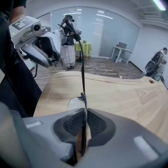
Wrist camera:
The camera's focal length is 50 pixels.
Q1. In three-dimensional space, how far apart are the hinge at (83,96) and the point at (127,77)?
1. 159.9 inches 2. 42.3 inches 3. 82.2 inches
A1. 3

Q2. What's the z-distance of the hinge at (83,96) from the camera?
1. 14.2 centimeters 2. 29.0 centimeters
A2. 1

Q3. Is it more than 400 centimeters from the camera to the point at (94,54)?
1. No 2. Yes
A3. 1

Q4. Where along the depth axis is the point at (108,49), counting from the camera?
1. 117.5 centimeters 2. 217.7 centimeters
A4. 2

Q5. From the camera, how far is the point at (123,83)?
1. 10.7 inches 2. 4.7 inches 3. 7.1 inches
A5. 3

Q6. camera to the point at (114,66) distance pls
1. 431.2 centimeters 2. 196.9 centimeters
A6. 2

